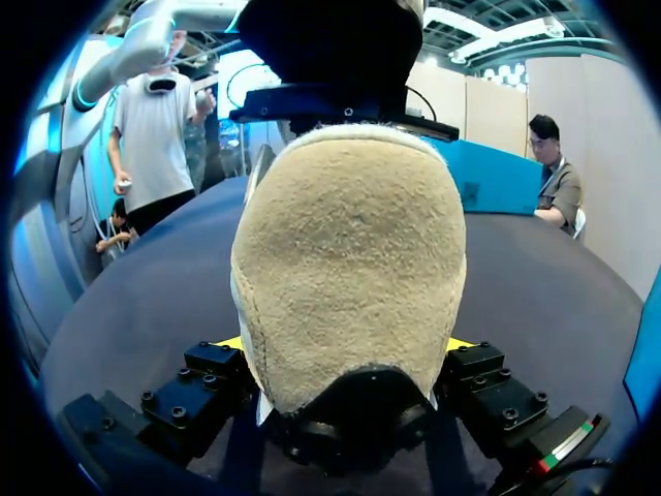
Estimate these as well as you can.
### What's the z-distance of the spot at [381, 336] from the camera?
0.056 metres

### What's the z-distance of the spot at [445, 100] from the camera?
1.767 metres

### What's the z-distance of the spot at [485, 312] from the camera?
0.152 metres

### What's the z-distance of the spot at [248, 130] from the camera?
1.714 metres

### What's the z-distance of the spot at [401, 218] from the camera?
0.055 metres

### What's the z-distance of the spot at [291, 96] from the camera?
0.092 metres

